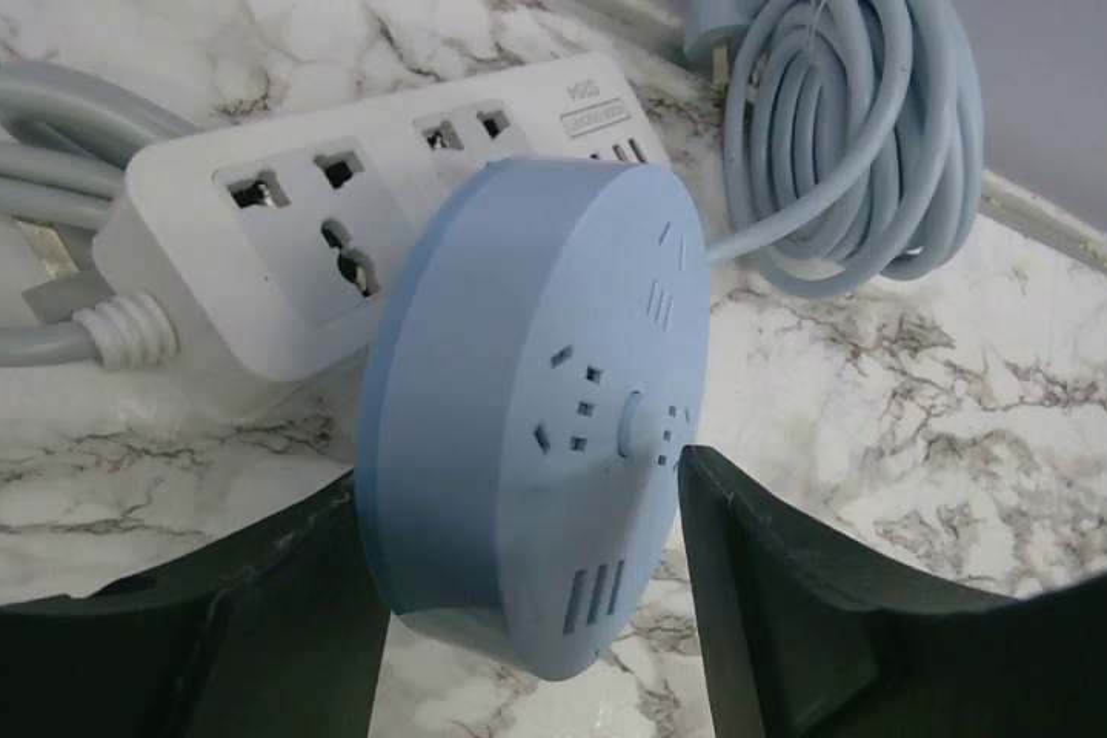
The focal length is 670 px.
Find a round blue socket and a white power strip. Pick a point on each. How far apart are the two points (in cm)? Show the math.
Round blue socket: pixel (535, 365), depth ≈ 9.7 cm
White power strip: pixel (274, 211), depth ≈ 12.6 cm
Difference in the image plane ≈ 6.0 cm
Depth difference = 12.6 − 9.7 = 2.9 cm
Straight-line distance = √(difference in the image plane² + depth difference²) = √(6.0² + 2.9²) = 6.7 cm
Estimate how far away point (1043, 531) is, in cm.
34.7
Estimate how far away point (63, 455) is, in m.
0.175
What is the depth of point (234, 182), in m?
0.123
